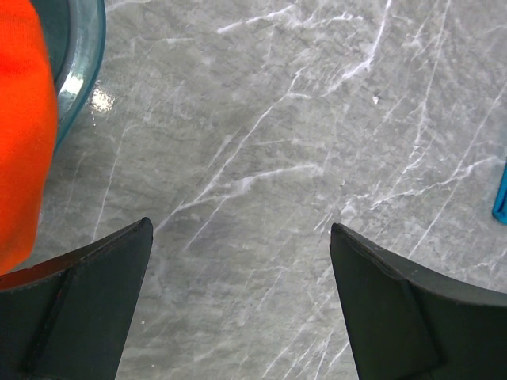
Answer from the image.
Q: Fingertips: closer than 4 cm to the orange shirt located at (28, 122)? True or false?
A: False
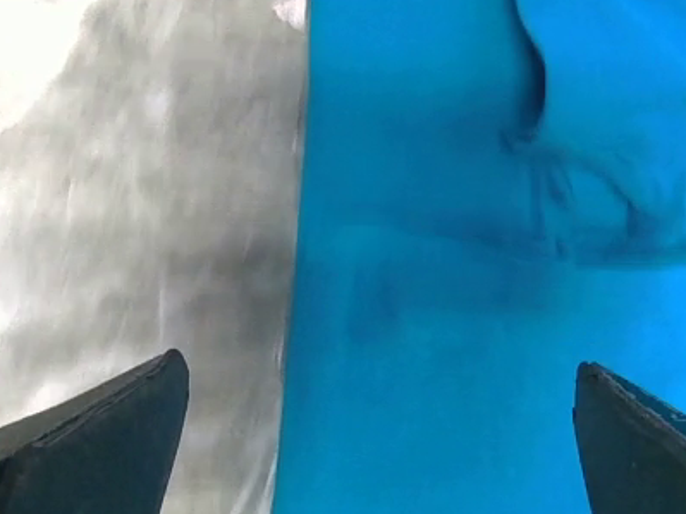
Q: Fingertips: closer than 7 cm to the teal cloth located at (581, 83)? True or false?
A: False
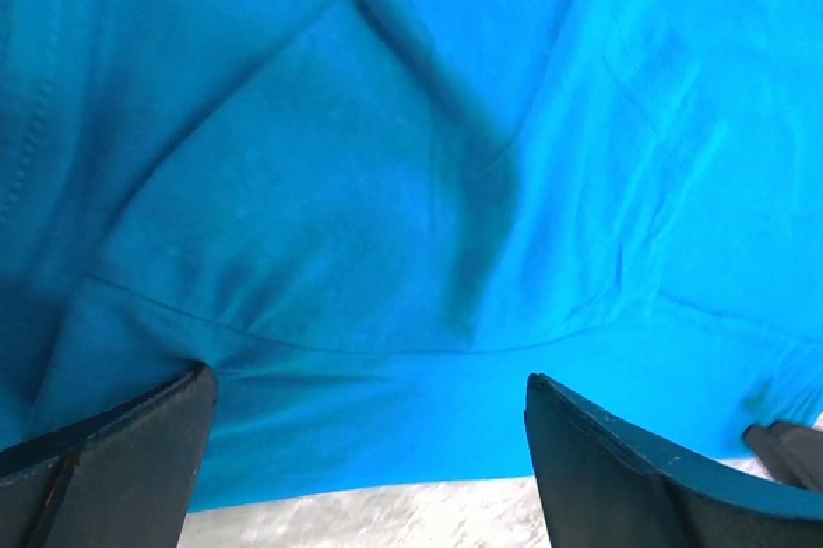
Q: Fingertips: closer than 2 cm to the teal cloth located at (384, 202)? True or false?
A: False
